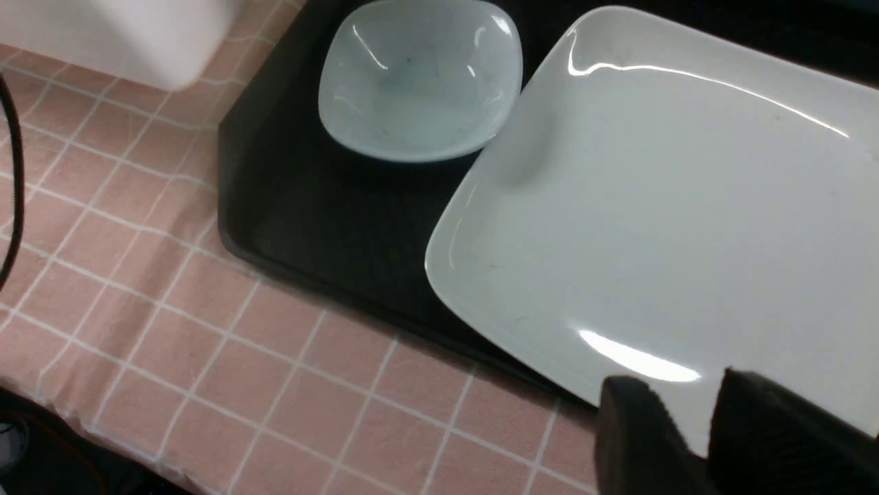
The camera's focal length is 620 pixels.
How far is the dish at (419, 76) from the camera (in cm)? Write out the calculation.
Actual size: about 12.9 cm
Edge pixels: (320, 81), (521, 81)
Size in pixels = 521 - 320 = 201 px
Depth = focal length * actual size / size in pixels = 620 * 12.9 / 201 = 39.8 cm
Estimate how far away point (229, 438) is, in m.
0.345
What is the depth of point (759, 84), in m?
0.380
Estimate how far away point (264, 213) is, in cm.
39.8
